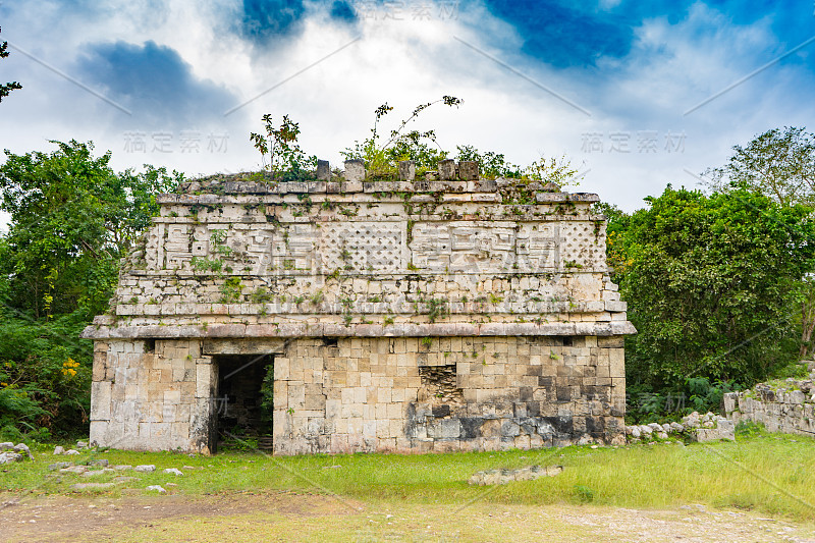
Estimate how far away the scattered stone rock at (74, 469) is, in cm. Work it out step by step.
Edges: (59, 470), (87, 469)
Actual size ~ 39.3 cm
Apparent size = sqrt((87 - 59)**2 + (470 - 469)**2) = 28 px
Focal length ~ 640 px
Depth = focal length * actual size / apparent size = 640 * 39.3 / 28 = 898.3 cm
